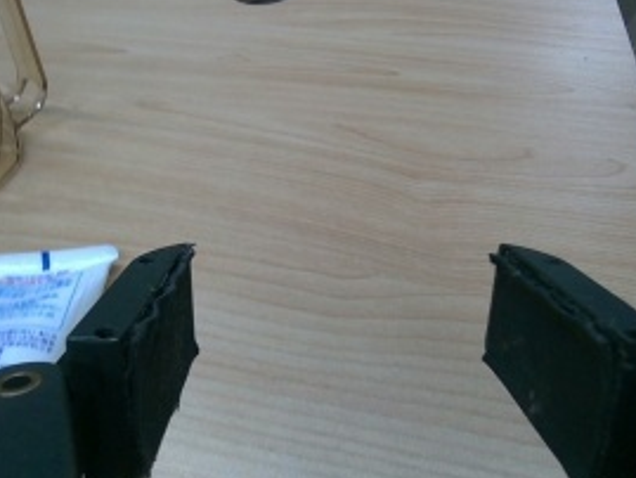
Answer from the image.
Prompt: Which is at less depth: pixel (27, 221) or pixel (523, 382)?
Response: Pixel (523, 382)

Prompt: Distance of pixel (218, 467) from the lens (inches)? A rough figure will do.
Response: Around 6 inches

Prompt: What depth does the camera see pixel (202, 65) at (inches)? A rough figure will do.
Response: Around 13 inches

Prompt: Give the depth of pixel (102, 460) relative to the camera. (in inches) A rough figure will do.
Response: Around 3 inches

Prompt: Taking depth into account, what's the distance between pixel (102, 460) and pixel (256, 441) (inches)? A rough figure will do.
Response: Around 4 inches

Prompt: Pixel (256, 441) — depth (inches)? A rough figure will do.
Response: Around 6 inches

